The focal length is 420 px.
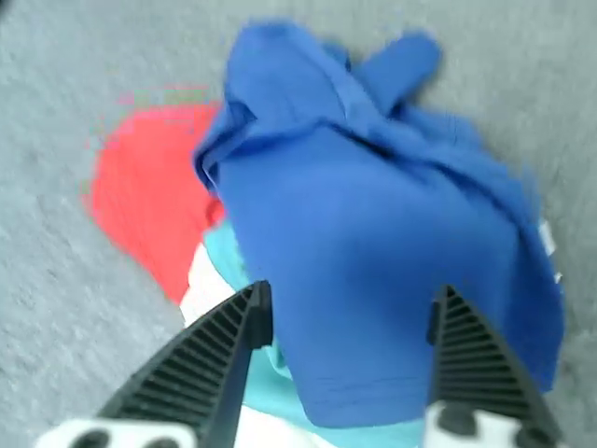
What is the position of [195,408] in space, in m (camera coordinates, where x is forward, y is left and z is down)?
(0.084, 0.020, 0.037)

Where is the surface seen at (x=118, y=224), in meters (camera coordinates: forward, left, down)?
(0.314, 0.133, 0.000)

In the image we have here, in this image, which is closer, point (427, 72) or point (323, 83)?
point (323, 83)

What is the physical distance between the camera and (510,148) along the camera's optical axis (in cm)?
31.2

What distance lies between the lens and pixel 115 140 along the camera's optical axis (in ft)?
1.013

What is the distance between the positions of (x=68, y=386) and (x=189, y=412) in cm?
28.4

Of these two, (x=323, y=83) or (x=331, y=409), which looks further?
(x=323, y=83)

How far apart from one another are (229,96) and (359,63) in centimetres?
12.6

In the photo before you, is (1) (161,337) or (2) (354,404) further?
(1) (161,337)

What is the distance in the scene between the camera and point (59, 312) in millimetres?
322

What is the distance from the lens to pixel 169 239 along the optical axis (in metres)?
0.294

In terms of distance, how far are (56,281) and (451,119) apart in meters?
0.324

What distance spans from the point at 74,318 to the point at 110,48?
22.4 centimetres

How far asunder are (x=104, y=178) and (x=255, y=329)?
241 mm

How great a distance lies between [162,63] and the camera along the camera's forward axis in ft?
1.151

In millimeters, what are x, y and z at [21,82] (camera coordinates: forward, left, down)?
(359, 234, -121)

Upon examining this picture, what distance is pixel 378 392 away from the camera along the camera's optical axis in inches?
7.29

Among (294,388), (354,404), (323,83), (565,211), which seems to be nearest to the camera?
(354,404)

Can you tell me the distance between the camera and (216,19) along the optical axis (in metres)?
0.355

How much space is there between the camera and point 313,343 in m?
0.188

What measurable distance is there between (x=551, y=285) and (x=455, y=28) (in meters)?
0.224

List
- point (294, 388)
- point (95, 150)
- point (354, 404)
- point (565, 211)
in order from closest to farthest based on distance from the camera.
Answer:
point (354, 404) → point (294, 388) → point (565, 211) → point (95, 150)

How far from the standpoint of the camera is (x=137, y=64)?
13.88 inches
